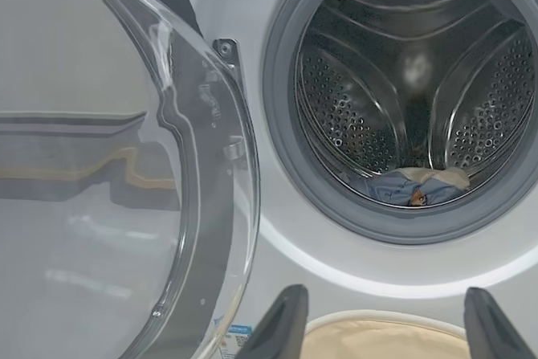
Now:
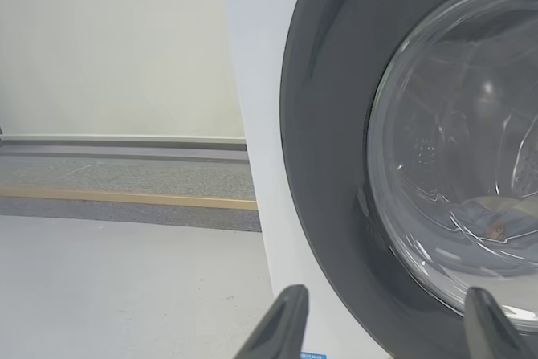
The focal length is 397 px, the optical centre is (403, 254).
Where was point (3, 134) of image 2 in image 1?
out of view
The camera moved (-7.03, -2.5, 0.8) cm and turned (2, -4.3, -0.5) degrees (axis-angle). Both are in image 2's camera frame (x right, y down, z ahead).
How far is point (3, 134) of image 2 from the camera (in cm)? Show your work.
Match in image 1: out of view, so can't triangulate
Depth ≈ 148.4 cm
